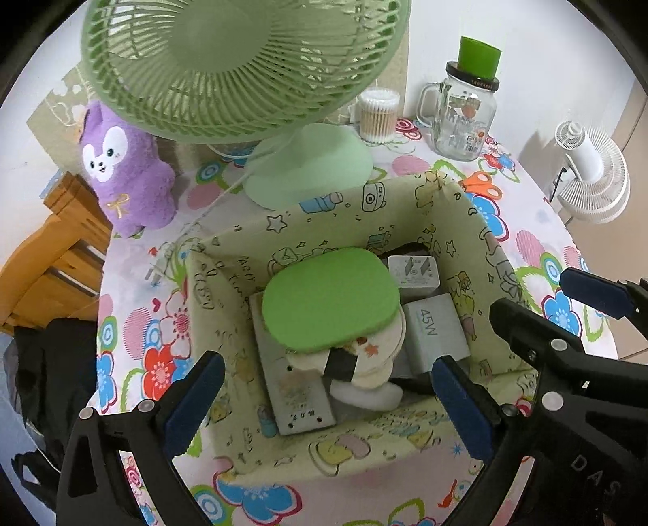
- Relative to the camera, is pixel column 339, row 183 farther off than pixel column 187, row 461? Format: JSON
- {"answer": true}
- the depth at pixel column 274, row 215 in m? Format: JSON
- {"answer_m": 0.151}
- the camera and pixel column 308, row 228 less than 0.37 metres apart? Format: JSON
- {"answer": true}
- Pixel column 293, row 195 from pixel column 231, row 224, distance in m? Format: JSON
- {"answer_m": 0.081}
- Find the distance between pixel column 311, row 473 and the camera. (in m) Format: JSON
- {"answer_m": 0.091}
